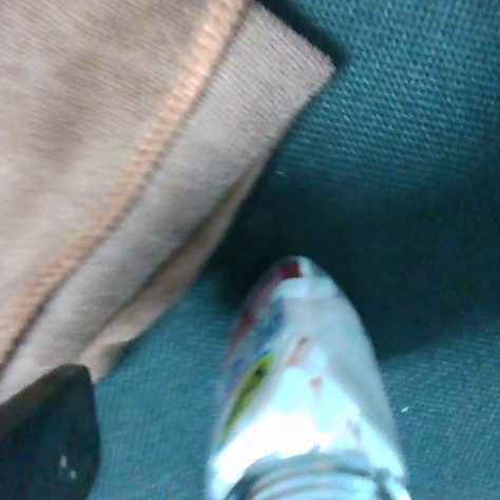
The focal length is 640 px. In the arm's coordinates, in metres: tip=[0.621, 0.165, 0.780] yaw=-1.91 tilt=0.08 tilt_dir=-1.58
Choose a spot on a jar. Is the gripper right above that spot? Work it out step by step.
Jar: at (301, 395)
Going straight down, the gripper lands at: (343, 406)
Error right in the image ≈ -0.009 m
Error up in the image ≈ 0.007 m
Image right, in the arm's axes = (cos(yaw), sin(yaw)) = (cos(-1.91), sin(-1.91)) = (-0.333, -0.943)
Image up, in the arm's axes = (-sin(yaw), cos(yaw)) = (0.943, -0.333)
Move = error right · image right + error up · image up = -0.009 · (-0.333, -0.943) + 0.007 · (0.943, -0.333) = (0.010, 0.006) m
New position = tip + move = (0.621, 0.165) + (0.010, 0.006) = (0.631, 0.171) m
Length of the move = √(0.010² + 0.006²) = 0.012 m
Lined up (within 0.02 m)? 0.012 < 0.02, so yes
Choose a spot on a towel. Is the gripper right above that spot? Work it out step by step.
Towel: at (90, 152)
Going straight down, the gripper lands at: (343, 406)
Error right in the image ≈ -0.048 m
Error up in the image ≈ 0.046 m
Image right, in the arm's axes = (cos(yaw), sin(yaw)) = (cos(-1.91), sin(-1.91)) = (-0.333, -0.943)
Image up, in the arm's axes = (-sin(yaw), cos(yaw)) = (0.943, -0.333)
Move = error right · image right + error up · image up = -0.048 · (-0.333, -0.943) + 0.046 · (0.943, -0.333) = (0.059, 0.030) m
New position = tip + move = (0.621, 0.165) + (0.059, 0.030) = (0.680, 0.195) m
Length of the move = √(0.059² + 0.030²) = 0.066 m
Lined up (within 0.02 m)? 0.066 ≥ 0.02, so no
